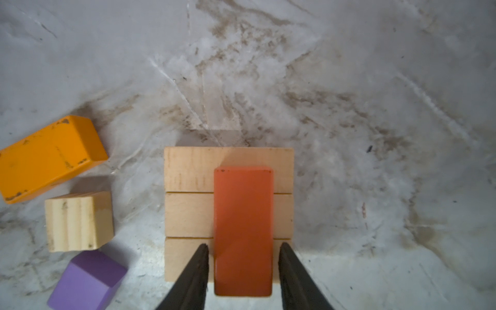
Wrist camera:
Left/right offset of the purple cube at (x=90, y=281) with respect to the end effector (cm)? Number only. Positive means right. -8.9
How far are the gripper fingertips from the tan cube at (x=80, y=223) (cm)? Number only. 9.6
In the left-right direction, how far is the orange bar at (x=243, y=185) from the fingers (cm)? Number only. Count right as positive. 0.1
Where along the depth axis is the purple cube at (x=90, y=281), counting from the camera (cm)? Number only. 10.2
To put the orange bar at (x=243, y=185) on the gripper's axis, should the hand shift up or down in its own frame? up
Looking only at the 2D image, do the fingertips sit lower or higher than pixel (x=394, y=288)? higher
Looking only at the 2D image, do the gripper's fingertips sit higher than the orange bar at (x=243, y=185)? no
